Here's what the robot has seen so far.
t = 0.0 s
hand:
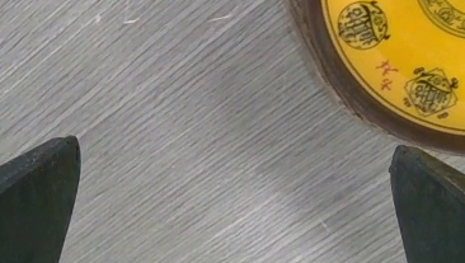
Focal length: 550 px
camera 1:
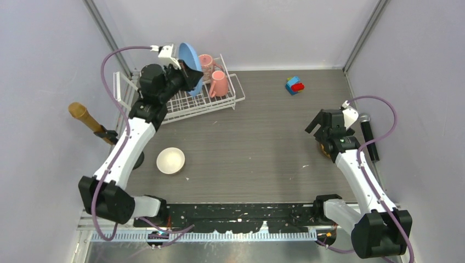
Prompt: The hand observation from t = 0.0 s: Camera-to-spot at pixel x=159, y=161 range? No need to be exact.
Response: The z-distance from the camera to the spot at pixel x=159, y=161 is 29 centimetres.

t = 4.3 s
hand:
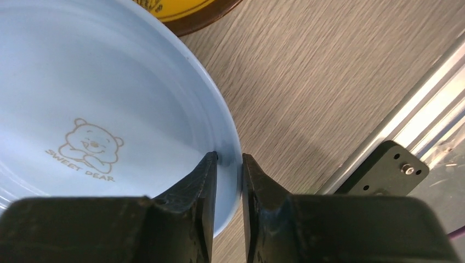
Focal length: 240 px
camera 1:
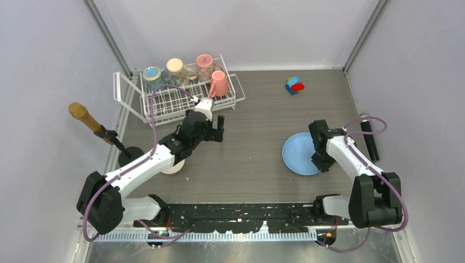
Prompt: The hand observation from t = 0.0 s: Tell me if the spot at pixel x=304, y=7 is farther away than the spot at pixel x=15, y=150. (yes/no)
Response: no

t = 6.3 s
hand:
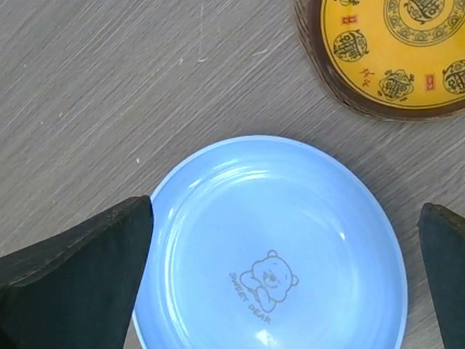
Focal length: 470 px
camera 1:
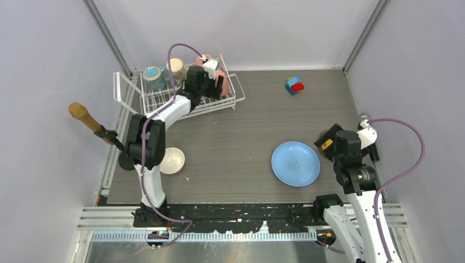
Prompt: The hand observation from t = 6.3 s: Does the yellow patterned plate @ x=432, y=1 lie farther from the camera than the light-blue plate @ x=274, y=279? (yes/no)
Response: no

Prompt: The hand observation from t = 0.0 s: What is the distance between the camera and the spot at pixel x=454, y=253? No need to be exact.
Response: Along the camera's viewing axis, the spot at pixel x=454, y=253 is 11 centimetres out.

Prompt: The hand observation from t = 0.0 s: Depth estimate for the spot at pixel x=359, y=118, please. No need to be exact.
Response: The spot at pixel x=359, y=118 sits 26 centimetres from the camera.

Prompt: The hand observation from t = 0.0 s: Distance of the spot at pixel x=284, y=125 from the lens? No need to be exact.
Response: The spot at pixel x=284, y=125 sits 27 centimetres from the camera.

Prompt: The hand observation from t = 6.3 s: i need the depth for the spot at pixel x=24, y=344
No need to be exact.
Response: The z-distance from the camera to the spot at pixel x=24, y=344 is 9 centimetres.

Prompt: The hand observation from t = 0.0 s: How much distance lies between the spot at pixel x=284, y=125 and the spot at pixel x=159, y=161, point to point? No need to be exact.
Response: The segment joining the spot at pixel x=284, y=125 and the spot at pixel x=159, y=161 has a length of 7 centimetres.

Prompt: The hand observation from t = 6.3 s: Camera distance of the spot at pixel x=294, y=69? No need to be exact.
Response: In camera coordinates, the spot at pixel x=294, y=69 has a depth of 33 centimetres.

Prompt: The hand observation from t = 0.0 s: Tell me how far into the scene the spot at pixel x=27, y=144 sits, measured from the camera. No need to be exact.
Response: The distance from the camera to the spot at pixel x=27, y=144 is 31 centimetres.

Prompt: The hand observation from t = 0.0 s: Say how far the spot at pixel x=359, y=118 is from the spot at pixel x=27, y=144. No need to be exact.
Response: Measured in 3D, the distance from the spot at pixel x=359, y=118 to the spot at pixel x=27, y=144 is 18 centimetres.

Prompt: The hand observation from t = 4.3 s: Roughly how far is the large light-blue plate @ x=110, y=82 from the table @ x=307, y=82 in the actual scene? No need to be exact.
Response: The real-world distance between the large light-blue plate @ x=110, y=82 and the table @ x=307, y=82 is approximately 13 centimetres.

